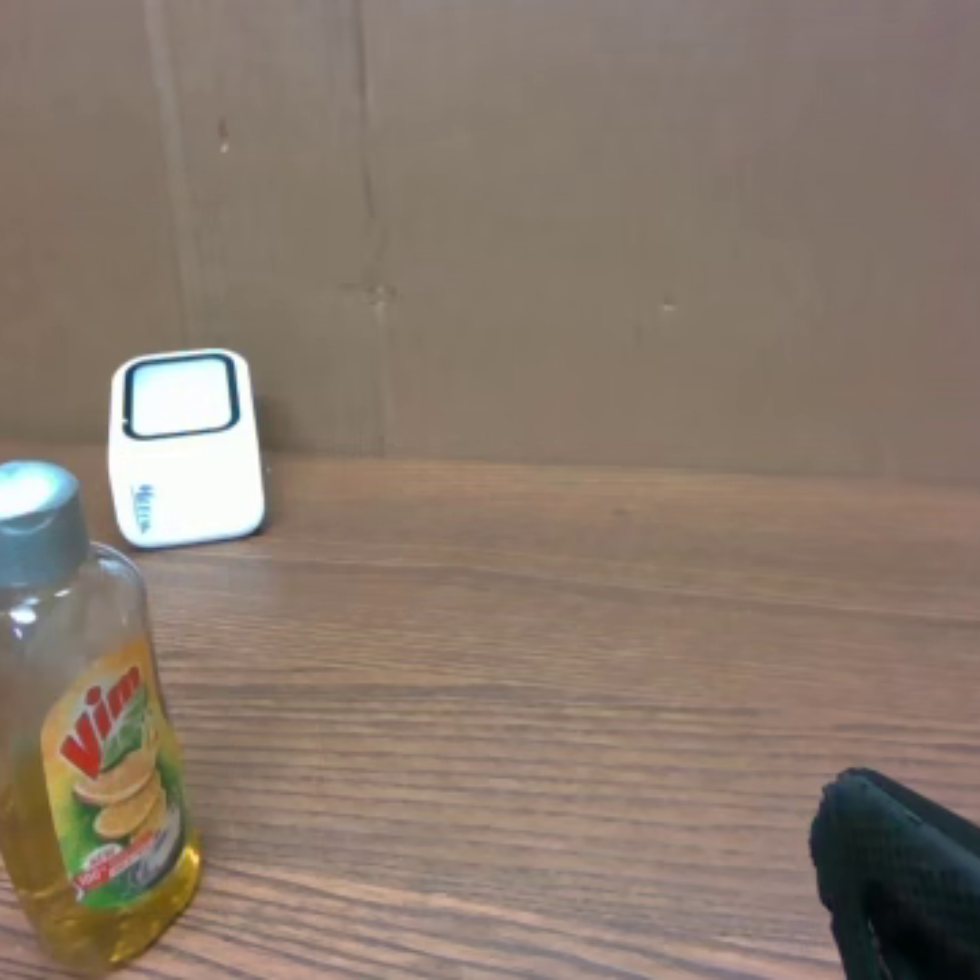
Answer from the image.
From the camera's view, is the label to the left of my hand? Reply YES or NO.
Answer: YES.
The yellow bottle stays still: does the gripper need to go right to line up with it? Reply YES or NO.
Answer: NO.
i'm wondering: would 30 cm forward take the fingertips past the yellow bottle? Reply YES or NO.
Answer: YES.
